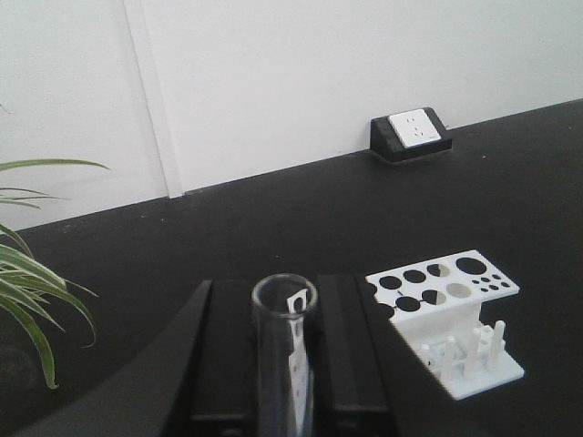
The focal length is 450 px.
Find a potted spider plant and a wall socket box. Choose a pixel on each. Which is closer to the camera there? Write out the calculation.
Potted spider plant: pixel (29, 284), depth ≈ 43.4 cm
Wall socket box: pixel (412, 134), depth ≈ 93.1 cm
Comparison: 43.4 < 93.1
Closer to the camera: potted spider plant
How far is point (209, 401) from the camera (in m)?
0.081
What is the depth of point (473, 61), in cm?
98.8
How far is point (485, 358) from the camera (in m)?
0.476
